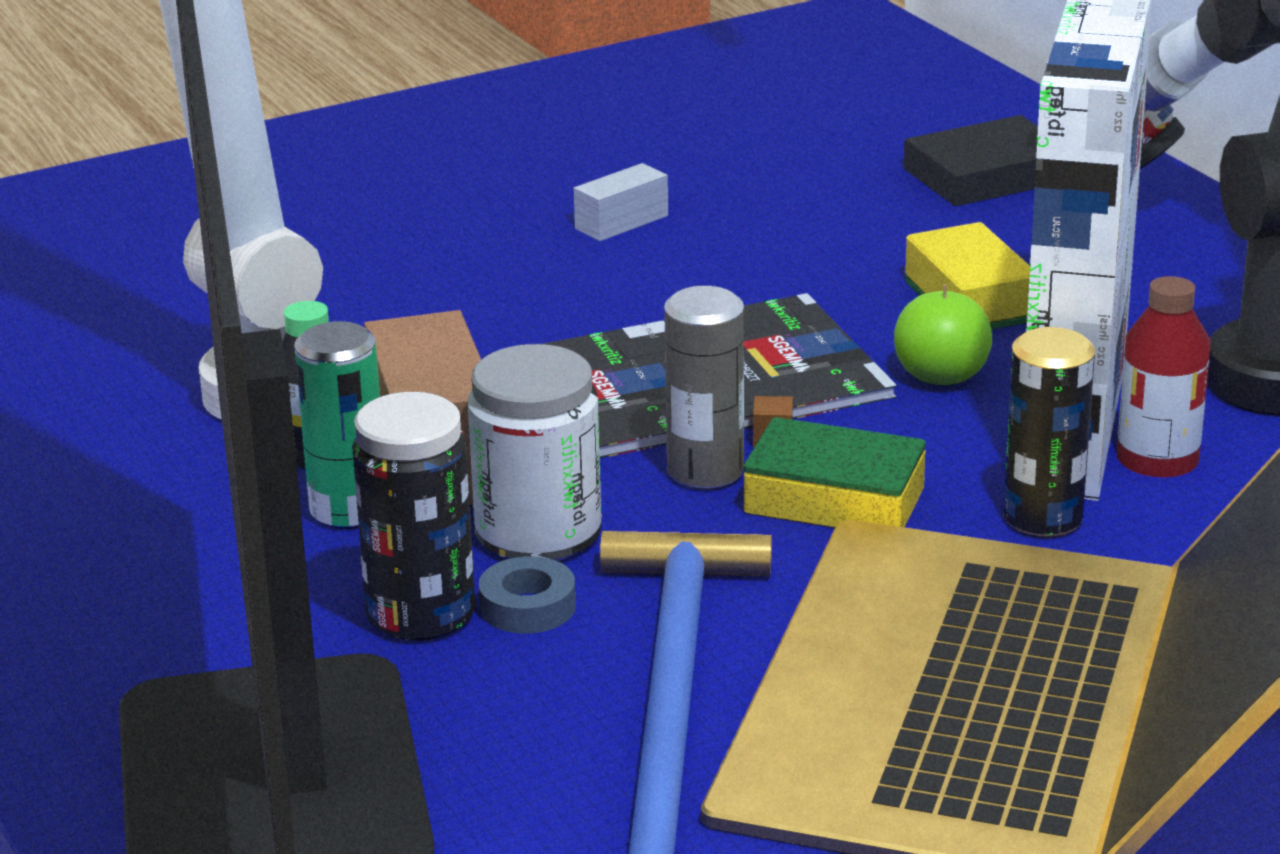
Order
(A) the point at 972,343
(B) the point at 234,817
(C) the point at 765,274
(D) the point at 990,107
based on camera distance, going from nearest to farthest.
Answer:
(B) the point at 234,817 < (A) the point at 972,343 < (C) the point at 765,274 < (D) the point at 990,107

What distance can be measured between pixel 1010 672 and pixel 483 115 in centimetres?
98.0

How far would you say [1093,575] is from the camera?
1740 millimetres

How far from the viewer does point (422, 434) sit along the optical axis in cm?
164.3

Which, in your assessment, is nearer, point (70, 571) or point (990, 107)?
point (70, 571)

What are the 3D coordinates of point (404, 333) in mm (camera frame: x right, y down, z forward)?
(-165, -65, 1899)

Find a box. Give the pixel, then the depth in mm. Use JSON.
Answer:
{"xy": [976, 160], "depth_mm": 2269}

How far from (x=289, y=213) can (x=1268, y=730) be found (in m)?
1.004

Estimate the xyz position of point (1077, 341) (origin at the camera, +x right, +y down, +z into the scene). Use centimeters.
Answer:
(28.3, -5.5, 175.8)

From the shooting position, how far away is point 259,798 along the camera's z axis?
1555mm

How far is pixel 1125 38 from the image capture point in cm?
177.2

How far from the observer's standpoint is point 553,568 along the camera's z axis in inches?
68.75

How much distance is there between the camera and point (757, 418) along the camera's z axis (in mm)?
1903

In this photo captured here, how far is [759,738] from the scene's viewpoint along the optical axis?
159.3 cm

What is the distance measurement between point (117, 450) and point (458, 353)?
26.1 centimetres

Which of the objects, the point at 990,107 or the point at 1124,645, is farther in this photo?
the point at 990,107

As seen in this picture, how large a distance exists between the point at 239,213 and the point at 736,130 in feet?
2.118

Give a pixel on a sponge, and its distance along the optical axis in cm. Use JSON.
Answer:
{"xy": [833, 474], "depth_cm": 180.5}

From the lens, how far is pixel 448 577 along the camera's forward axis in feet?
5.543
